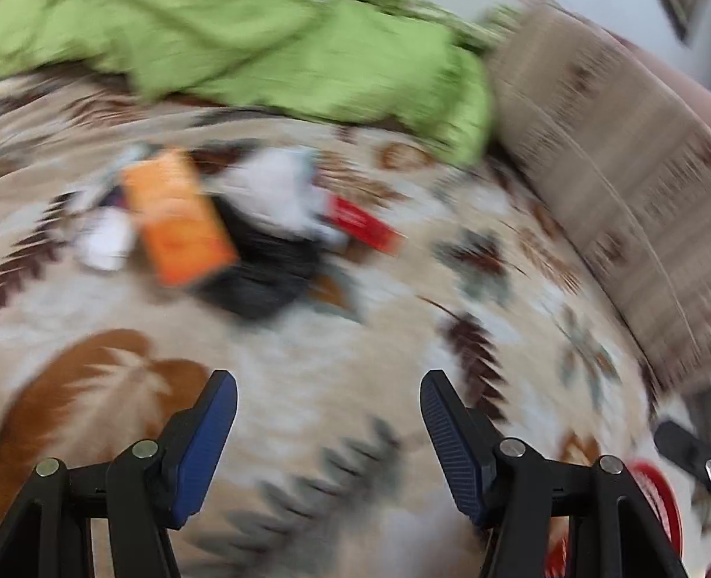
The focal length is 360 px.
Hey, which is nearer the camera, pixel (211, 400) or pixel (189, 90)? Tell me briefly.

That's pixel (211, 400).

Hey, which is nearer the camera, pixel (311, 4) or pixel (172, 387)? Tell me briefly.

That's pixel (172, 387).

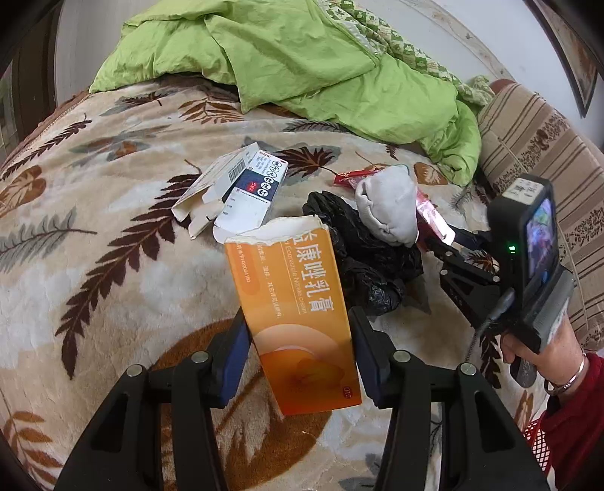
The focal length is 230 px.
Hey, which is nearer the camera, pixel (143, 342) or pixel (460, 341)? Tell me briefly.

That's pixel (143, 342).

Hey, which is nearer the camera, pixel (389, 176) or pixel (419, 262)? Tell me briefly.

That's pixel (389, 176).

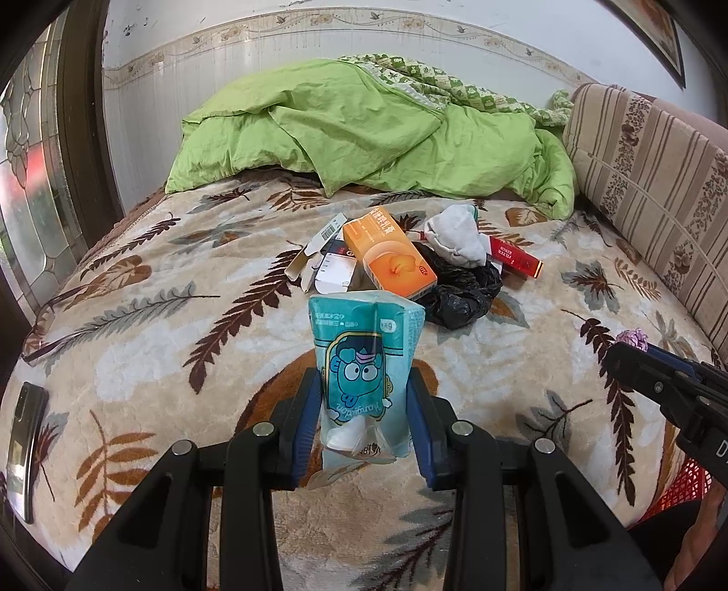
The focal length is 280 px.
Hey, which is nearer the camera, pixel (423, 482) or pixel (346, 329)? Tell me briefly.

That's pixel (346, 329).

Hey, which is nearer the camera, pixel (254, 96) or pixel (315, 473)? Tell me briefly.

That's pixel (315, 473).

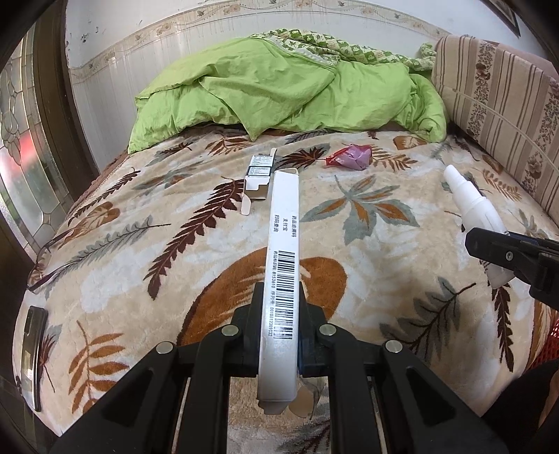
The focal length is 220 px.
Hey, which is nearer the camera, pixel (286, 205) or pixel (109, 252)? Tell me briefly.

That's pixel (286, 205).

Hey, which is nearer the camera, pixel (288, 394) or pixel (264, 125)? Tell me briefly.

That's pixel (288, 394).

